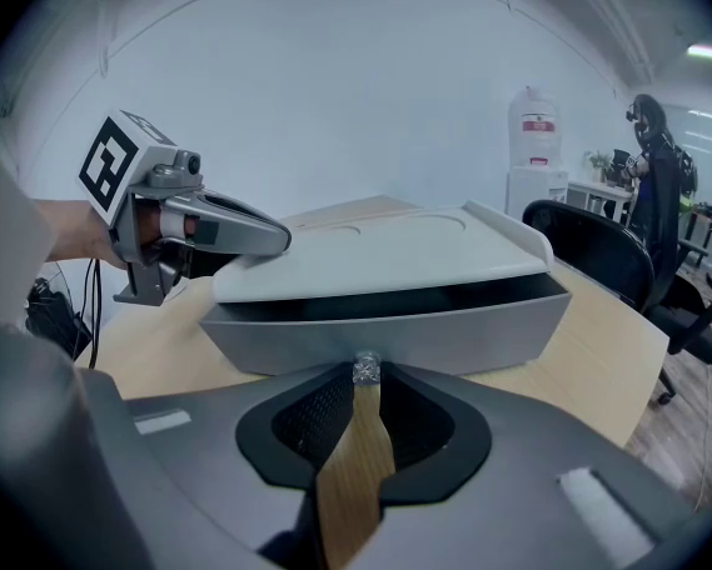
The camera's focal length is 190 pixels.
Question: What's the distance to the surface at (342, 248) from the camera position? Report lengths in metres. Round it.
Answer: 0.16 metres

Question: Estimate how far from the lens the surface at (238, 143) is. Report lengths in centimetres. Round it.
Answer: 62 centimetres

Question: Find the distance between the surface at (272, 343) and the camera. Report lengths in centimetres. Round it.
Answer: 12 centimetres

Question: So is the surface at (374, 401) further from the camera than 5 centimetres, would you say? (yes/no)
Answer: Yes

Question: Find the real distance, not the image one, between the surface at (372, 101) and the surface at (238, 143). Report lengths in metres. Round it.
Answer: 0.61 metres

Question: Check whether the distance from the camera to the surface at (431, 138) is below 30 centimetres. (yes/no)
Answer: No

